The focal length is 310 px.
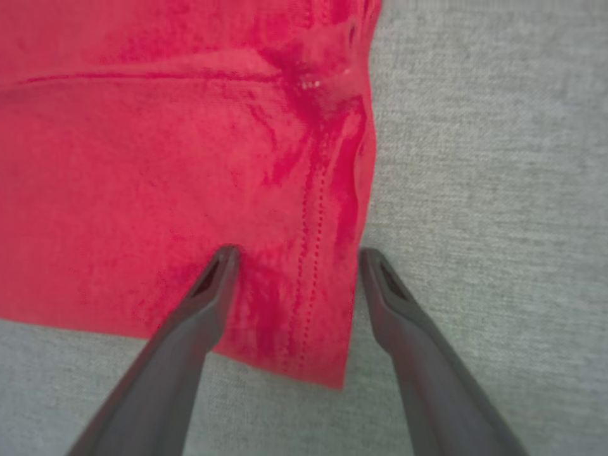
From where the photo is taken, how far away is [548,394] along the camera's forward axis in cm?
9.2

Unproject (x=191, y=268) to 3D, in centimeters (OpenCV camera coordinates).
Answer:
(-3.9, 1.4, 10.6)

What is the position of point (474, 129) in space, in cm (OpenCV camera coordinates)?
(4.8, -2.8, 9.0)

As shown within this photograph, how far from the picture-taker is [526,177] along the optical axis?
3.48 inches

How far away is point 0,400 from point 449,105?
0.22m

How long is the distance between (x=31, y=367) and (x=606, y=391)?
20.9 cm

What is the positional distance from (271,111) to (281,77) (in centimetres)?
1.0

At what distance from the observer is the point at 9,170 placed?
0.11m

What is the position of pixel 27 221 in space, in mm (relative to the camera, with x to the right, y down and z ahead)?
(-108, -2, 114)

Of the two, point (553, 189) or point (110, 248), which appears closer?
point (553, 189)

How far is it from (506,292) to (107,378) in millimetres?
144

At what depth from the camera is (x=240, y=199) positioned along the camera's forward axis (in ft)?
0.33

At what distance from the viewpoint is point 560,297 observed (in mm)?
90

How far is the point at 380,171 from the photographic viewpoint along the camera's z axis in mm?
93

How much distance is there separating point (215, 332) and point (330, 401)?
0.159 feet

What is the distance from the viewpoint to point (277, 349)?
0.10 meters

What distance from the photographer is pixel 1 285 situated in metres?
0.12

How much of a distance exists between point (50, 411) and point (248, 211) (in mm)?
130

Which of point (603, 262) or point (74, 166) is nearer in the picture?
point (603, 262)

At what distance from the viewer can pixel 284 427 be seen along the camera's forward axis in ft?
0.35
